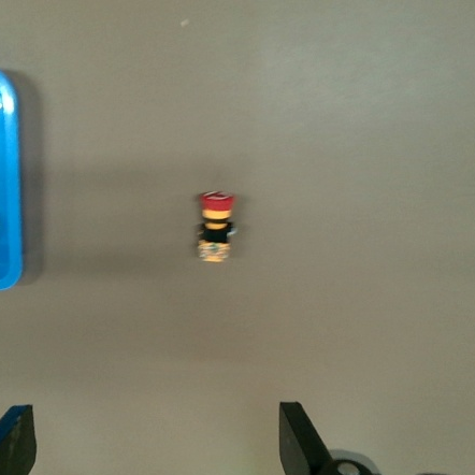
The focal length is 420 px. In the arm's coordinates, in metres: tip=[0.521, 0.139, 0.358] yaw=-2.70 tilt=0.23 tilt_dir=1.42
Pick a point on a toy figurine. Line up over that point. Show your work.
Toy figurine: at (215, 228)
Spot straight below the gripper: (208, 224)
Gap right in the picture ≈ 0.007 m
Gap up in the picture ≈ -0.003 m
Picture right, in the arm's axes = (cos(yaw), sin(yaw)) = (cos(-2.70), sin(-2.70)) = (-0.904, -0.427)
Picture up, in the arm's axes = (-sin(yaw), cos(yaw)) = (0.427, -0.904)
Move = gap right × picture right + gap up × picture up = 0.007 × (-0.904, -0.427) + (-0.003) × (0.427, -0.904) = (-0.008, 0.000) m
New position = tip + move = (0.521, 0.139) + (-0.008, 0.000) = (0.513, 0.139) m
Length of the move = √((-0.008)² + 0.000²) = 0.008 m
Lined up to begin with (within 0.02 m)? 0.008 < 0.02, so yes
